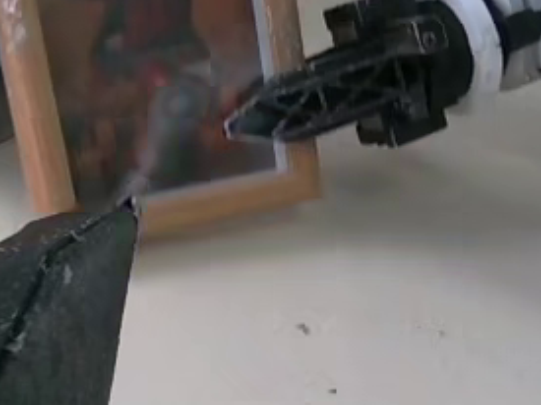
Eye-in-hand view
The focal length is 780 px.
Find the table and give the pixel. (x=453, y=380)
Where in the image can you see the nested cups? I don't see any nested cups in this image.
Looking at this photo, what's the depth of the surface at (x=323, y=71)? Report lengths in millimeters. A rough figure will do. Roughly 335 millimetres from the viewpoint.
